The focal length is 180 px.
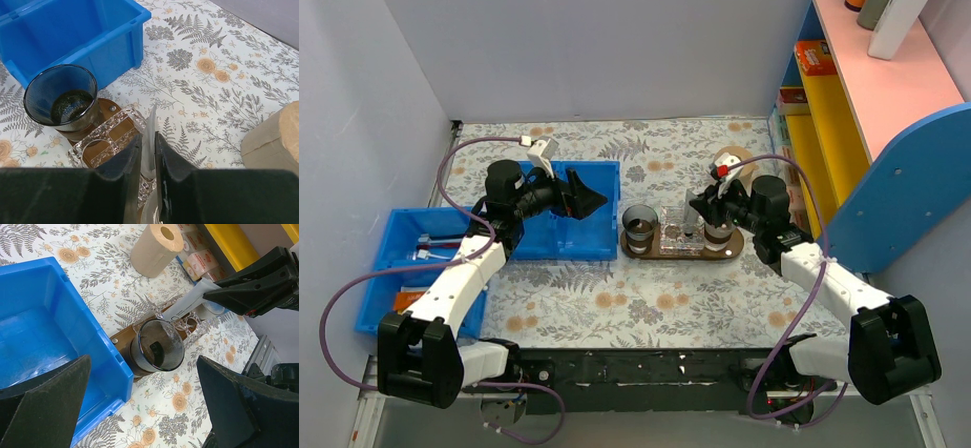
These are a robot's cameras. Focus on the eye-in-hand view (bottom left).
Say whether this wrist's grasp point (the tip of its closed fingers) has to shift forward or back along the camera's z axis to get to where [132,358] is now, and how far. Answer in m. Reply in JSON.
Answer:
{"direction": "forward", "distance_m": 0.132}

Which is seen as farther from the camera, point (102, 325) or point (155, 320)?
point (102, 325)

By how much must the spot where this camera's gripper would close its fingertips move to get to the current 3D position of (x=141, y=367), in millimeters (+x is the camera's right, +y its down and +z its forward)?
(-5, 28, 132)

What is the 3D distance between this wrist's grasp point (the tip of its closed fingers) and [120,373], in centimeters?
11.8

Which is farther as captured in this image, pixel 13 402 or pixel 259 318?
pixel 259 318

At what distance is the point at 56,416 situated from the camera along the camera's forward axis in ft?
0.307

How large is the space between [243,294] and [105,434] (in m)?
0.329

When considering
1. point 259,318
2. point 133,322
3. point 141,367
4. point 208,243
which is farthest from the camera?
point 259,318

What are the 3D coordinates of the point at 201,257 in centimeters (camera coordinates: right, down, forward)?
(17.4, -24.9, 56.7)

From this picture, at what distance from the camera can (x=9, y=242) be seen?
1.127 ft

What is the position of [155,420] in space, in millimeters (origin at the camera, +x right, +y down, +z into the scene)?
(20, 169, 374)

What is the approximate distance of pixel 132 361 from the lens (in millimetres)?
283

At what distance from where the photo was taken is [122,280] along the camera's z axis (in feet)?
1.500

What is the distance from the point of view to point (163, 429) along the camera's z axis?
1.230 ft

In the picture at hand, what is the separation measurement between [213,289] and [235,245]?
349mm

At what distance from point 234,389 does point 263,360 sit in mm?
721

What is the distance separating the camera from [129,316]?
0.430 meters

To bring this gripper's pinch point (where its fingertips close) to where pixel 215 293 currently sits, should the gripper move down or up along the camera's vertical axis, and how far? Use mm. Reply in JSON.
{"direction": "up", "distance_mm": 92}

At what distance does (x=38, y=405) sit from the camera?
78mm

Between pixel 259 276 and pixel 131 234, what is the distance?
0.395 meters

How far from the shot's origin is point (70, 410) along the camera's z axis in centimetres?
11.1

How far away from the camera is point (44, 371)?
29.8 centimetres

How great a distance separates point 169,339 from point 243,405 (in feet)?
0.749

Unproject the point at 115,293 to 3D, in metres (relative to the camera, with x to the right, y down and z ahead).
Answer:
(-0.072, -0.103, 0.431)

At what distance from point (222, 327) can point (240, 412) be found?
0.583 metres

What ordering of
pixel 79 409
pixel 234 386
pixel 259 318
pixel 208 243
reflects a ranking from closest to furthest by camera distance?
pixel 234 386
pixel 79 409
pixel 208 243
pixel 259 318

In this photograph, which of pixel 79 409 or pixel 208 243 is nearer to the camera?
pixel 79 409
